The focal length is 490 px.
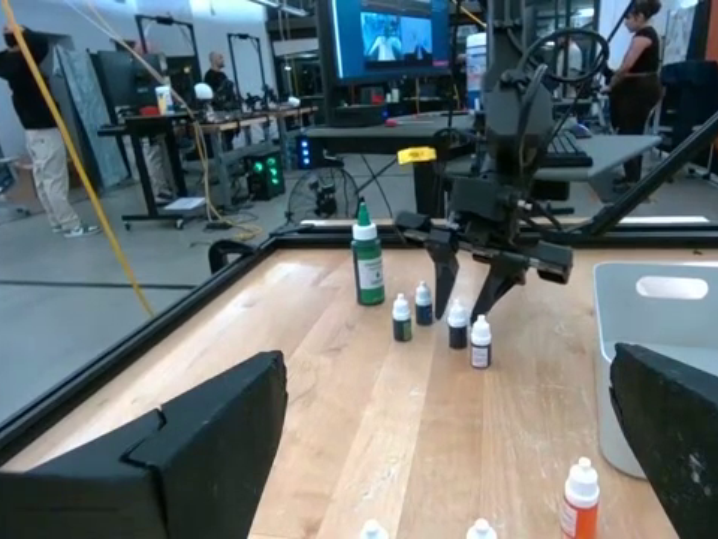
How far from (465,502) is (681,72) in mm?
4670

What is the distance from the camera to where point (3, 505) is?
42mm

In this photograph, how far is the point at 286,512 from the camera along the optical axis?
305mm

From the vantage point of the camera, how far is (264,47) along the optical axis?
478.6 cm

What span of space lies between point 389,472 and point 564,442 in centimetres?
12.7

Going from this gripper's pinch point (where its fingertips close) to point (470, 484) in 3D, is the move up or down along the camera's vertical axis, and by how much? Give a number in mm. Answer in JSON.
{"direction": "down", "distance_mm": 120}

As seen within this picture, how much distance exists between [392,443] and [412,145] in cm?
89.4

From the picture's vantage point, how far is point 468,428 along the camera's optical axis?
1.173 ft

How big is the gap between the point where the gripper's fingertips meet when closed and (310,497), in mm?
247

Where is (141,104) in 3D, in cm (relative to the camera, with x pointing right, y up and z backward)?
(-166.6, 127.4, -387.9)

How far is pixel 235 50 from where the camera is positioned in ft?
15.211

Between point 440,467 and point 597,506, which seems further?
point 440,467

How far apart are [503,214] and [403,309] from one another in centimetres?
13.9

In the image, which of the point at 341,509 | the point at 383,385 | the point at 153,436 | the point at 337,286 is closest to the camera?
the point at 153,436

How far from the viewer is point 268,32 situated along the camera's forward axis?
4.814m

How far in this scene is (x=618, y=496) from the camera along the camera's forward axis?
28.3cm

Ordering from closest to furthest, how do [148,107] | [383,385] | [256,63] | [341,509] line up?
[341,509], [383,385], [148,107], [256,63]

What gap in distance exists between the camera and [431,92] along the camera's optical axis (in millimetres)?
1612

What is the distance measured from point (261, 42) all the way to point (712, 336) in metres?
5.073

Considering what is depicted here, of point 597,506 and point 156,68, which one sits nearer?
point 597,506

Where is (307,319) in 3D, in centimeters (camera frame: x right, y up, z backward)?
(-5.8, -5.8, -56.4)

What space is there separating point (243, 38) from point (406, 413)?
16.069ft

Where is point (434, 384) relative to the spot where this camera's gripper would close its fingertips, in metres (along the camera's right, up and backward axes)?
(0.047, -0.080, -0.309)

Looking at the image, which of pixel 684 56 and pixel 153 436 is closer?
pixel 153 436

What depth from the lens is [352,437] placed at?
36.4 cm

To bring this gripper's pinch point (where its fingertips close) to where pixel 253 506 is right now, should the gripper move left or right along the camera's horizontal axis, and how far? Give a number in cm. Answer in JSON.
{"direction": "left", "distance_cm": 3.9}

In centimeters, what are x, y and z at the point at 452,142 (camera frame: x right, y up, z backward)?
(21.2, 28.4, -107.7)
